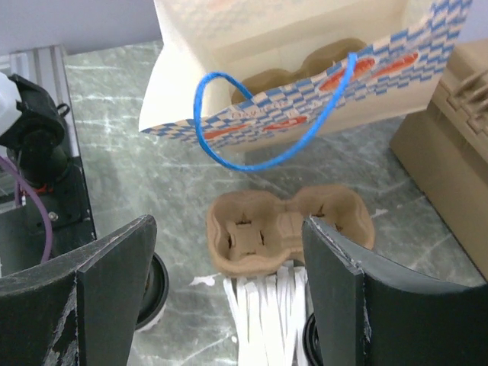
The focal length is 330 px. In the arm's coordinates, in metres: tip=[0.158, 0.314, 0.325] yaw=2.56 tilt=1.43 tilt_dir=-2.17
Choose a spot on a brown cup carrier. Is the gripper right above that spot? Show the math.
Brown cup carrier: pixel (255, 221)
Where the gripper would land: (219, 329)
Error right in the picture ≈ 0.044 m
Error up in the picture ≈ 0.134 m
Picture right, in the arm's axes = (cos(yaw), sin(yaw)) = (cos(2.56), sin(2.56)) = (-0.836, 0.549)
Picture up, in the arm's axes = (-sin(yaw), cos(yaw)) = (-0.549, -0.836)
Move = error right × picture right + error up × picture up = 0.044 × (-0.836, 0.549) + 0.134 × (-0.549, -0.836) = (-0.110, -0.088) m
Goal = tip + move = (0.158, 0.314) + (-0.110, -0.088) = (0.048, 0.226) m
Length of the move = √((-0.110)² + (-0.088)²) = 0.141 m
Lined up (within 0.02 m)? 0.141 ≥ 0.02, so no
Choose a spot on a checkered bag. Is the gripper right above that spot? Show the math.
Checkered bag: pixel (239, 37)
Where the gripper would land: (219, 329)
Error right in the picture ≈ 0.009 m
Error up in the picture ≈ 0.283 m
Picture right, in the arm's axes = (cos(yaw), sin(yaw)) = (cos(2.56), sin(2.56)) = (-0.836, 0.549)
Picture up, in the arm's axes = (-sin(yaw), cos(yaw)) = (-0.549, -0.836)
Move = error right × picture right + error up × picture up = 0.009 × (-0.836, 0.549) + 0.283 × (-0.549, -0.836) = (-0.163, -0.232) m
Goal = tip + move = (0.158, 0.314) + (-0.163, -0.232) = (-0.005, 0.082) m
Length of the move = √((-0.163)² + (-0.232)²) = 0.284 m
Lined up (within 0.02 m)? 0.284 ≥ 0.02, so no
